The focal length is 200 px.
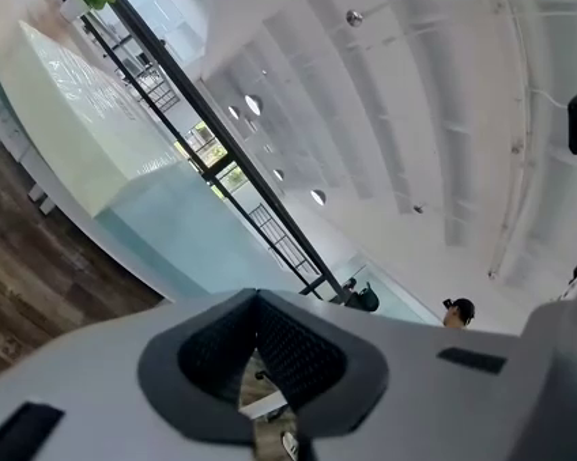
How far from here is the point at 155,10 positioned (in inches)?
84.18

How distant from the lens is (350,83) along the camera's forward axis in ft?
7.803

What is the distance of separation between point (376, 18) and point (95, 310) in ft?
10.762

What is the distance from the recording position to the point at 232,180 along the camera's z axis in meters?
7.254

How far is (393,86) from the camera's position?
2.023 metres

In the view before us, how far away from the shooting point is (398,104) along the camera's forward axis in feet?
7.105

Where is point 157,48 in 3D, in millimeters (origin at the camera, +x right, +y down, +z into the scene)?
(-572, -806, 581)

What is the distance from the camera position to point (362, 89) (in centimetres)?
233.0

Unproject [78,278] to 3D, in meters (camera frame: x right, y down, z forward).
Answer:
(-0.914, 0.263, 0.651)

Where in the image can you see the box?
(80, 129)

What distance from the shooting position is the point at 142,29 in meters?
0.502

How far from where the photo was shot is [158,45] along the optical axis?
0.580 m
